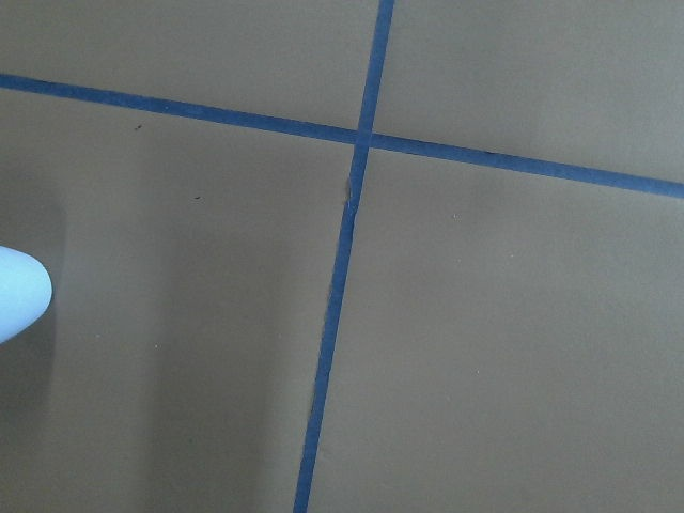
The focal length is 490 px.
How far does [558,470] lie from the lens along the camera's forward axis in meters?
0.356

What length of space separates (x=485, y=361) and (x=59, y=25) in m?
0.385

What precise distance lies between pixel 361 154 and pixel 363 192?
0.088ft

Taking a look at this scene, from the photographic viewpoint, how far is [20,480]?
36.4 cm

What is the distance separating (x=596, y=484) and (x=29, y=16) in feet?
1.725

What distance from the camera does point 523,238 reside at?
348 millimetres

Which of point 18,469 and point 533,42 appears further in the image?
point 18,469

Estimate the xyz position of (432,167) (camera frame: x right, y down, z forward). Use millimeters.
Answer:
(62, -62, 347)

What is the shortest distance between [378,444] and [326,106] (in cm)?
24.4

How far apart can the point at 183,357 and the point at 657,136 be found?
0.370m

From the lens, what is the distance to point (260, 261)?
352 millimetres

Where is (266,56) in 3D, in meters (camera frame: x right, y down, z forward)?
(-0.054, -0.139, 0.346)

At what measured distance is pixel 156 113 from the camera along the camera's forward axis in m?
0.349

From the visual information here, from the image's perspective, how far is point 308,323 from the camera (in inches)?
13.93

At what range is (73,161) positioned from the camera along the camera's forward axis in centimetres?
35.2

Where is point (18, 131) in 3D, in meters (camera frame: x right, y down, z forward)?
(-0.232, -0.088, 0.351)

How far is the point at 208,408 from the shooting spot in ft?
1.176

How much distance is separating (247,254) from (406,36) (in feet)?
0.619

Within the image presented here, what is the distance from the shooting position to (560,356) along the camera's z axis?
1.153 ft
